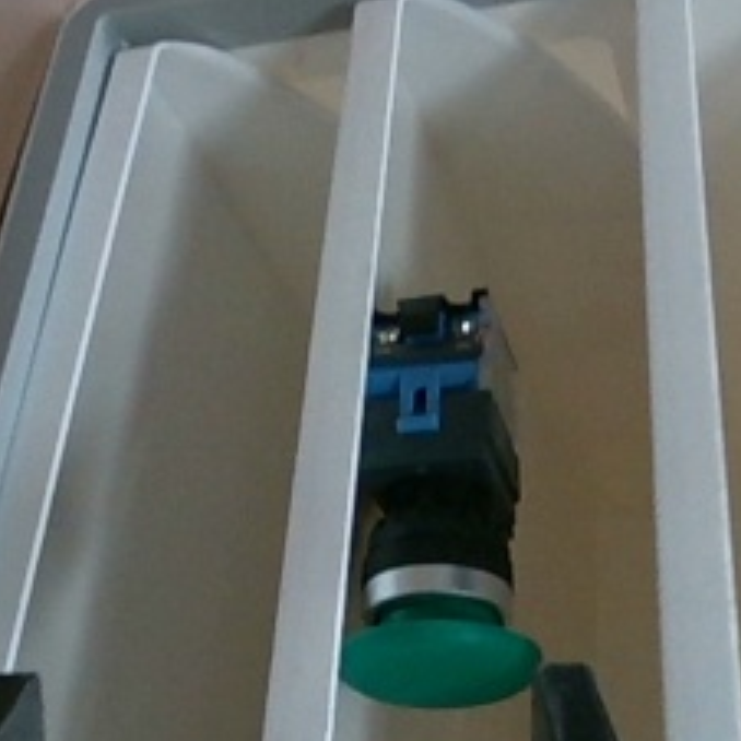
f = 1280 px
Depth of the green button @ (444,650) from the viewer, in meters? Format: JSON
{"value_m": 0.236}
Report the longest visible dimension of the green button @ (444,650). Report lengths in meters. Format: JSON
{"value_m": 0.037}
